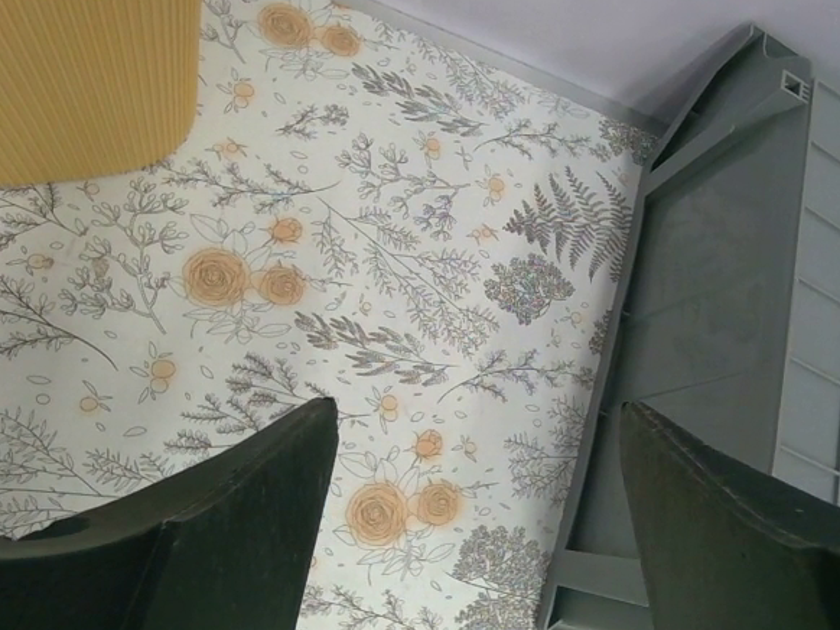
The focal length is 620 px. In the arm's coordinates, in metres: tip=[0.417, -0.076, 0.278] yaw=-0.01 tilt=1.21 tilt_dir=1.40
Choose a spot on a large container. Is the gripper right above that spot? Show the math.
Large container: pixel (834, 333)
Where the gripper would land: (318, 479)
Error right in the image ≈ 0.263 m
Error up in the image ≈ 0.079 m
Image right, in the arm's axes = (cos(yaw), sin(yaw)) = (cos(-0.01), sin(-0.01)) = (1.000, -0.010)
Image up, in the arm's axes = (-sin(yaw), cos(yaw)) = (0.010, 1.000)
Move = error right · image right + error up · image up = 0.263 · (1.000, -0.010) + 0.079 · (0.010, 1.000) = (0.264, 0.076) m
Target = tip + move = (0.417, -0.076) + (0.264, 0.076) = (0.681, 0.000) m
Distance to move = √(0.264² + 0.076²) = 0.275 m
Lined up (within 0.02 m)? 0.275 ≥ 0.02, so no
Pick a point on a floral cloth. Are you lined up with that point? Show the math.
Floral cloth: pixel (360, 253)
Where the gripper would land: (318, 479)
Error right in the image ≈ 0.016 m
Error up in the image ≈ 0.154 m
Image right, in the arm's axes = (cos(yaw), sin(yaw)) = (cos(-0.01), sin(-0.01)) = (1.000, -0.010)
Image up, in the arm's axes = (-sin(yaw), cos(yaw)) = (0.010, 1.000)
Move = error right · image right + error up · image up = 0.016 · (1.000, -0.010) + 0.154 · (0.010, 1.000) = (0.018, 0.154) m
Target = tip + move = (0.417, -0.076) + (0.018, 0.154) = (0.435, 0.078) m
Distance to move = √(0.018² + 0.154²) = 0.155 m
Lined up (within 0.02 m)? 0.155 ≥ 0.02, so no
